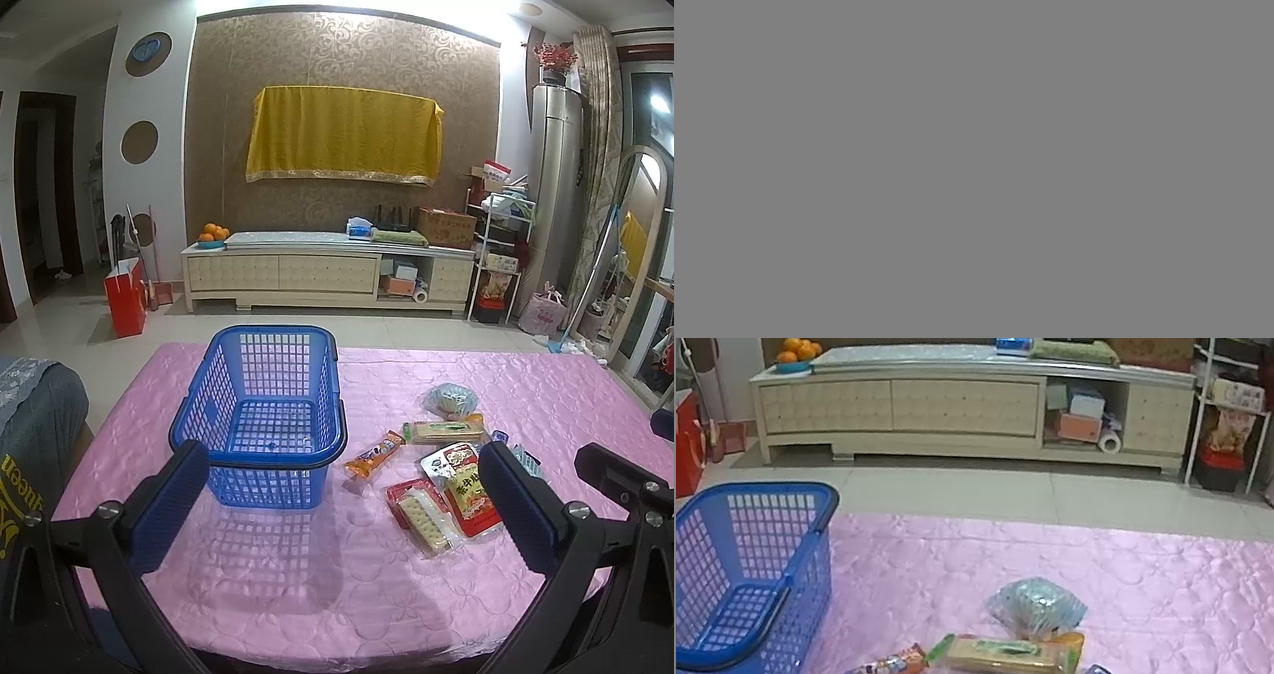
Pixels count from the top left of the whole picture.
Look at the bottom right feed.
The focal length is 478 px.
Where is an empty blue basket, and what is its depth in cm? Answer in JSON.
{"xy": [720, 602], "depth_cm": 52.6}
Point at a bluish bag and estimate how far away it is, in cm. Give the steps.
Position in the image: (1037, 606)
Opposite edges: (994, 620), (1077, 596)
Apparent size = sqrt((1077 - 994)^2 + (620 - 596)^2) = 86 px
Real size ≈ 9.0 cm
Depth = focal length * real size / apparent size = 478 * 9.0 / 86 = 50.0 cm
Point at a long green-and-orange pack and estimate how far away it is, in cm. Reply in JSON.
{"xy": [1012, 654], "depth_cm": 41.8}
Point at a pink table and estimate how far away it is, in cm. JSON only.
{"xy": [1241, 626], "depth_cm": 46.6}
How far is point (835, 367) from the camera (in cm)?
163.5
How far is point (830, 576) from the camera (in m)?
0.523
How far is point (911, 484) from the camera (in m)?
1.681
